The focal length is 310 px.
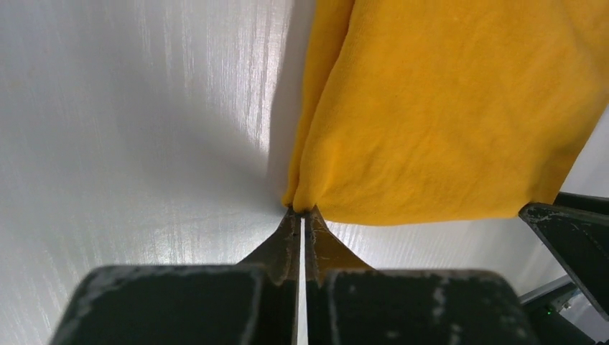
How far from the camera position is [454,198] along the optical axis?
18.9 centimetres

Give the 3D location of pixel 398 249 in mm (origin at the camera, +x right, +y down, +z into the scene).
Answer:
(63, 53, 213)

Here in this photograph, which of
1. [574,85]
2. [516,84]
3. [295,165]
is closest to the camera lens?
[295,165]

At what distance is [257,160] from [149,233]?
0.173ft

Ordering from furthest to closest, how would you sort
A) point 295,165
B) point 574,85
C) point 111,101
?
point 574,85 → point 295,165 → point 111,101

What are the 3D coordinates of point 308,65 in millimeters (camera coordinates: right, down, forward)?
(1, -42, 120)

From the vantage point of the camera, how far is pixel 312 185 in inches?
5.38

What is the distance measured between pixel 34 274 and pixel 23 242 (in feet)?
0.050

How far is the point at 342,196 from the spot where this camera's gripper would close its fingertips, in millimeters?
20

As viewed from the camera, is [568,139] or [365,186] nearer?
[365,186]

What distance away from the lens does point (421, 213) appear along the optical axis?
0.600 feet

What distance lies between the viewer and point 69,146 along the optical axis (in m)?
0.098

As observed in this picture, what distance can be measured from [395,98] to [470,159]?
0.073 m

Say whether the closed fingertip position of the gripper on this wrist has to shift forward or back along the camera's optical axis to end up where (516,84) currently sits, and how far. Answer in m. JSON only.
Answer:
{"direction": "forward", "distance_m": 0.023}

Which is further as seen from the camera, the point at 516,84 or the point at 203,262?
the point at 516,84

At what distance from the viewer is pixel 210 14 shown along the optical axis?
9.8 cm

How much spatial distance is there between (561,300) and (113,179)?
23.09 inches

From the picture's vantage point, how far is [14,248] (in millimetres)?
105

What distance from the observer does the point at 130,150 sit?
10.7 cm

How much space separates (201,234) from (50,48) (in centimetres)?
8.4

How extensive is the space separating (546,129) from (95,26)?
0.819 ft

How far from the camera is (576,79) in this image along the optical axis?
19.4cm

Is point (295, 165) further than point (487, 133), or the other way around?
point (487, 133)

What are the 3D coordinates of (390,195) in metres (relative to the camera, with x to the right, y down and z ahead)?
(0.044, 0.012, 0.163)

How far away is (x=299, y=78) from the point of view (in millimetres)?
121

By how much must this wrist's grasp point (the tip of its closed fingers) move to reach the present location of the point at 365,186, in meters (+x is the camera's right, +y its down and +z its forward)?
(0.030, -0.012, 0.004)

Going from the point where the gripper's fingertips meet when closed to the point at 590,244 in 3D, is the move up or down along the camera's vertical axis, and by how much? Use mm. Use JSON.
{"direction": "down", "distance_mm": 28}
